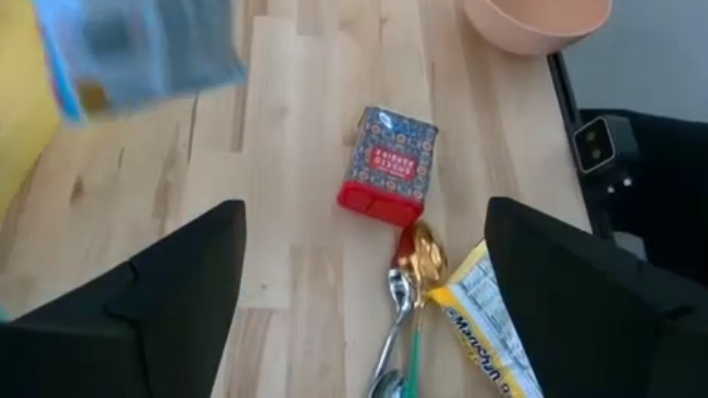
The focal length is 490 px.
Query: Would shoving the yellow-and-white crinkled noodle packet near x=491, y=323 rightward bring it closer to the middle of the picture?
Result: No
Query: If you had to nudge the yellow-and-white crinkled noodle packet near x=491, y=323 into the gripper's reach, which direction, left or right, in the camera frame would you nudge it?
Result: Left
